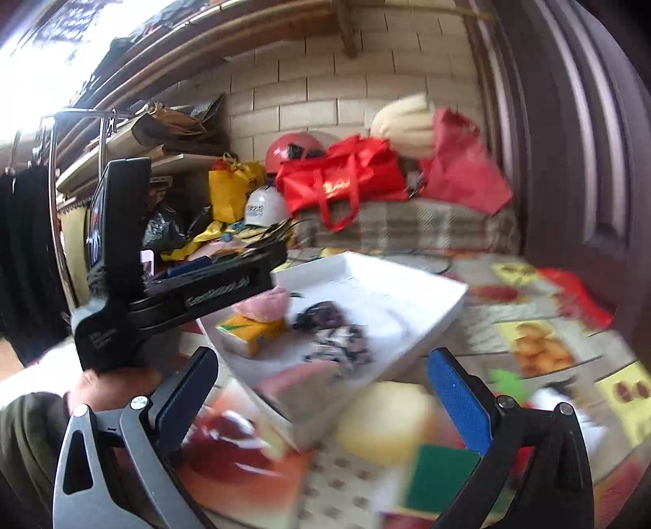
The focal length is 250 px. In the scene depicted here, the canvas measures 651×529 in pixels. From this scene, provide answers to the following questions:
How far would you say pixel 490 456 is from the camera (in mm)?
44

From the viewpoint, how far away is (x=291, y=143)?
2.718ft

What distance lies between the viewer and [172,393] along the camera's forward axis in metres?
0.070

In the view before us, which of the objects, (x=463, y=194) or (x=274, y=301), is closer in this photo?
(x=274, y=301)

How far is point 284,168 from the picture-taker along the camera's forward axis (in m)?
0.777

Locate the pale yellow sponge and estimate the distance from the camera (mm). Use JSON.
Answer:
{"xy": [385, 419], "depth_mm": 136}

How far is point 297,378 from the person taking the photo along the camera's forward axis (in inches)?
5.93

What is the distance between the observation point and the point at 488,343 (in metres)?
0.259

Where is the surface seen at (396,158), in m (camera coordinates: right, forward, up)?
(0.243, 0.747, 0.389)

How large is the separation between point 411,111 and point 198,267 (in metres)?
0.792

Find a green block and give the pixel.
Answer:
[444,476]

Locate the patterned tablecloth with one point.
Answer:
[541,326]

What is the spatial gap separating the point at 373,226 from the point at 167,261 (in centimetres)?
96.6

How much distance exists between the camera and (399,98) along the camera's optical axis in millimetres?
863

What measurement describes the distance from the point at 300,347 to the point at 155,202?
3.630 feet

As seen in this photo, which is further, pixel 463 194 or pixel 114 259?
pixel 463 194

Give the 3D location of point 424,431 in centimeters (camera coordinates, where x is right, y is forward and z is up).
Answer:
(6.2, 12.3, -9.5)

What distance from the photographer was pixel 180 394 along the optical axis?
7.2 cm

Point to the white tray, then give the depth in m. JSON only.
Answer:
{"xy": [407, 285], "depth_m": 0.388}

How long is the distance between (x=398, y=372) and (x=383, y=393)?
6.5cm

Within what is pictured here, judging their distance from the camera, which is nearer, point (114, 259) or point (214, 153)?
point (114, 259)
